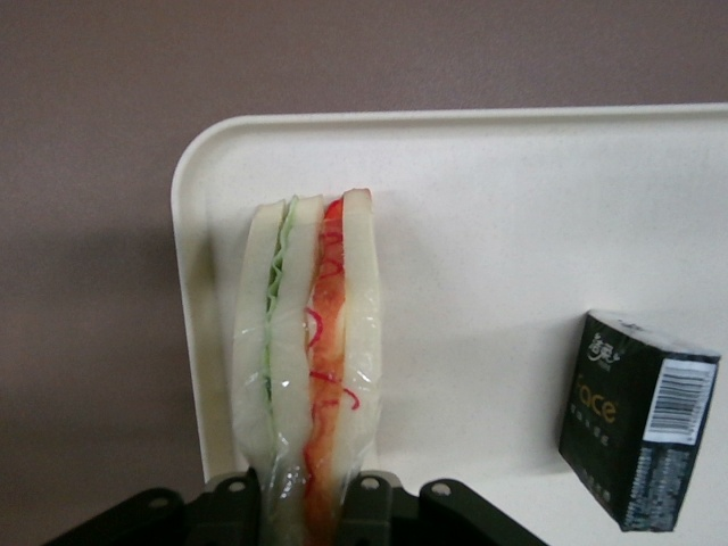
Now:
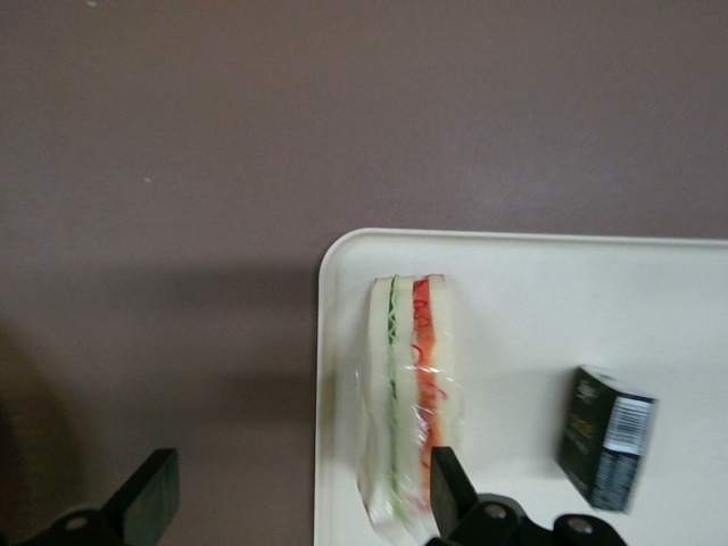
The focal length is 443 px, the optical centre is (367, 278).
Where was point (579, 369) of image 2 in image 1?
[588, 317]
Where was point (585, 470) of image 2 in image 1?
[606, 469]
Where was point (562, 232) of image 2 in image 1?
[555, 107]
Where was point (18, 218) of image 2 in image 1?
out of view
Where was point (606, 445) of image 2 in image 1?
[645, 436]
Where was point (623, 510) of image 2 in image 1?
[672, 528]
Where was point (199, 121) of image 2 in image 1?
out of view
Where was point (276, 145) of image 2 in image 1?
out of view
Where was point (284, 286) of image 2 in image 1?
[127, 225]
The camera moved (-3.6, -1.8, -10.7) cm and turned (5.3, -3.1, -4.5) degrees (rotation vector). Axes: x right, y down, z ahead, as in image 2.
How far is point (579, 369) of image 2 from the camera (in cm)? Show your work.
In image 1: (588, 317)
Lens distortion: small
Corrected for the turn = (588, 317) rotated by (-5.3, 3.1, 4.5) degrees = (617, 380)
Disparity in x = 617 - 579 = 38 px
Pixels from centre = 617 - 367 = 250 px
Depth = (focal length * move right - pixels from centre * move ahead) / disparity = (443 * (-3.6) - 250 * (-10.7)) / 38 = (-1594.8 - (-2675)) / 38 = 1080.2 / 38 = 28.4 cm
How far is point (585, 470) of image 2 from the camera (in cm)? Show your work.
In image 1: (606, 469)
Lens distortion: small
Corrected for the turn = (606, 469) rotated by (-5.3, 3.1, 4.5) degrees = (632, 548)
Disparity in y = 548 - 470 = 78 px
Pixels from centre = 548 - 278 = 270 px
Depth = (focal length * move down - pixels from centre * move ahead) / disparity = (443 * (-1.8) - 270 * (-10.7)) / 78 = (-797.4 - (-2889)) / 78 = 2091.6 / 78 = 26.8 cm
